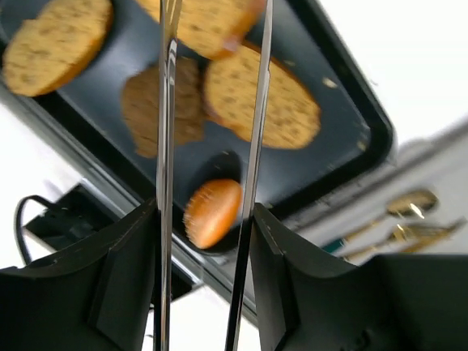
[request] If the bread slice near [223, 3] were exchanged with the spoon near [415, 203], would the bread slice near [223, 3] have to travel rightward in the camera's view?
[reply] Yes.
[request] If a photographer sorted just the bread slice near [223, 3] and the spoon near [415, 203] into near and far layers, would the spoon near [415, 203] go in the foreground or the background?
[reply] The background.
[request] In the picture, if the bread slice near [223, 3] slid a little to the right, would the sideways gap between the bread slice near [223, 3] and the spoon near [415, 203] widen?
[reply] No.
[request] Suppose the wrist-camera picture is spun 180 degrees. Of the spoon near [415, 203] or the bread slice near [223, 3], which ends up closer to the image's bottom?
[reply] The bread slice.
